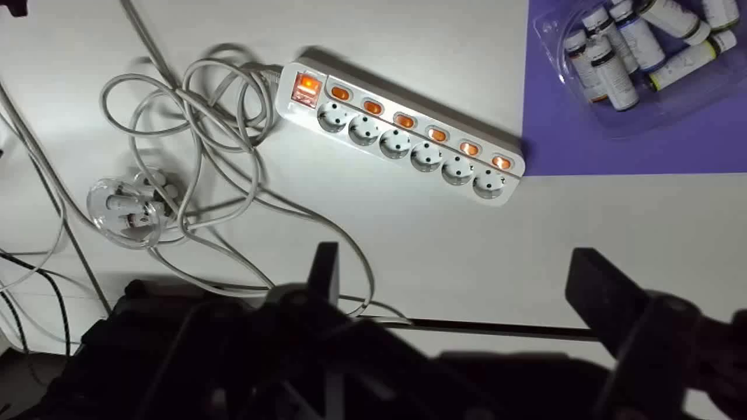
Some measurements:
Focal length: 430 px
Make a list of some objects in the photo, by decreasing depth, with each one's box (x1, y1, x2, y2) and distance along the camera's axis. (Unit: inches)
1. white power strip: [275, 57, 525, 206], 20.5 in
2. purple sheet: [522, 0, 747, 176], 20.5 in
3. clear plastic tray: [533, 0, 747, 139], 17.9 in
4. small white-capped bottle: [564, 30, 608, 103], 17.6 in
5. small white-capped bottle: [587, 36, 640, 111], 17.5 in
6. small white-capped bottle: [582, 6, 639, 74], 16.8 in
7. small white-capped bottle: [609, 0, 666, 72], 16.7 in
8. small white-capped bottle: [647, 30, 737, 91], 16.6 in

